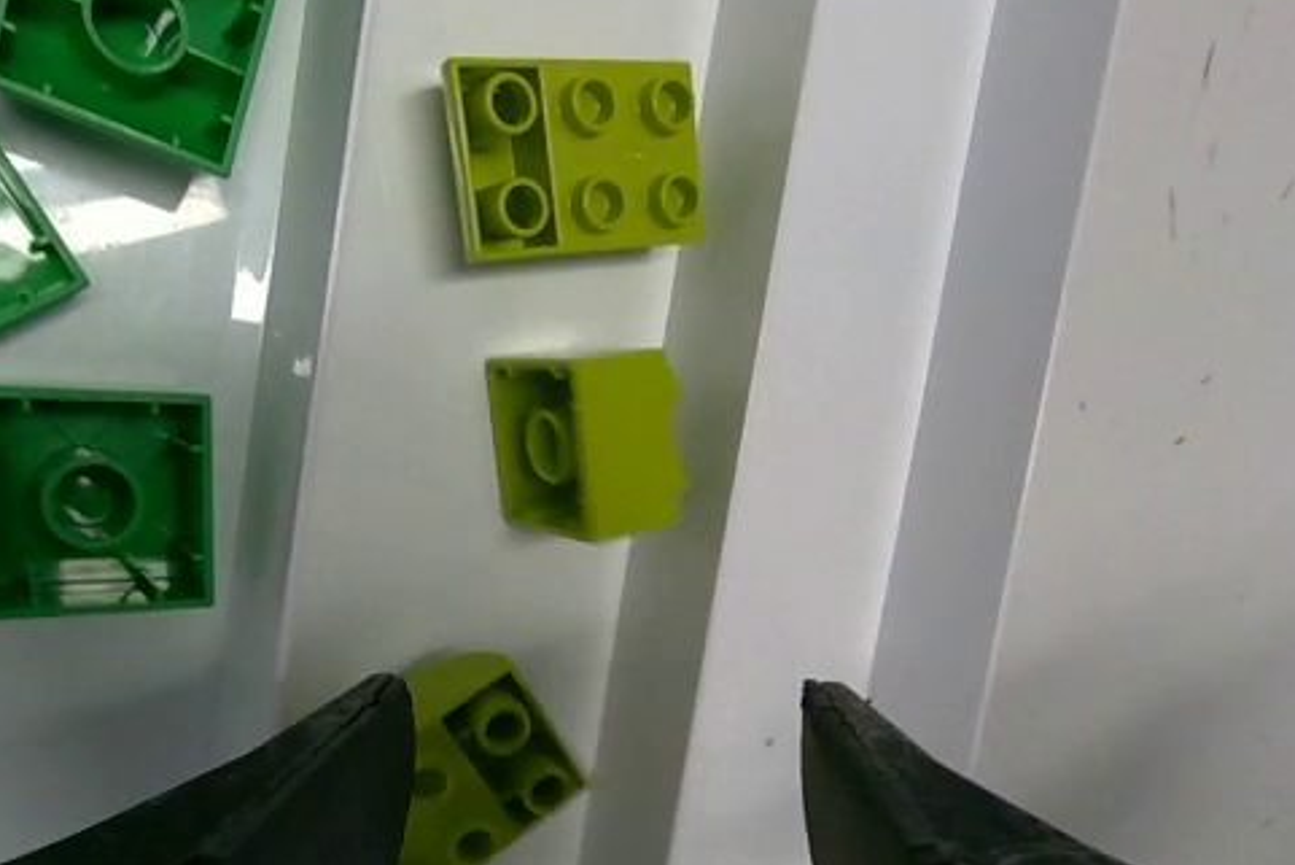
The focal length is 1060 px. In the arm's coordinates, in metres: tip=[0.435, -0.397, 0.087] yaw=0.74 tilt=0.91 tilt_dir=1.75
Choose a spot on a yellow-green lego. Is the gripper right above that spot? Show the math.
Yellow-green lego: pixel (496, 769)
Going straight down, the gripper lands at: (426, 627)
Gap right in the image ≈ 0.007 m
Gap up in the image ≈ -0.025 m
Image right, in the arm's axes = (cos(yaw), sin(yaw)) = (cos(0.74), sin(0.74)) = (0.738, 0.674)
Image up, in the arm's axes = (-sin(yaw), cos(yaw)) = (-0.674, 0.738)
Move = gap right * image right + gap up * image up = 0.007 * (0.738, 0.674) + (-0.025) * (-0.674, 0.738) = (0.022, -0.014) m
Target = tip + move = (0.435, -0.397) + (0.022, -0.014) = (0.457, -0.411) m
Length of the move = sqrt(0.022^2 + (-0.014)^2) = 0.026 m
Lined up (within 0.02 m)? 0.026 >= 0.02, so no
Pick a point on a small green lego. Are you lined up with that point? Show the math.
Small green lego: pixel (84, 481)
Going straight down, the gripper lands at: (426, 627)
Gap right in the image ≈ -0.058 m
Gap up in the image ≈ 0.031 m
Image right, in the arm's axes = (cos(yaw), sin(yaw)) = (cos(0.74), sin(0.74)) = (0.738, 0.674)
Image up, in the arm's axes = (-sin(yaw), cos(yaw)) = (-0.674, 0.738)
Move = gap right * image right + gap up * image up = -0.058 * (0.738, 0.674) + 0.031 * (-0.674, 0.738) = (-0.064, -0.016) m
Target = tip + move = (0.435, -0.397) + (-0.064, -0.016) = (0.371, -0.413) m
Length of the move = sqrt((-0.064)^2 + (-0.016)^2) = 0.066 m
Lined up (within 0.02 m)? 0.066 >= 0.02, so no
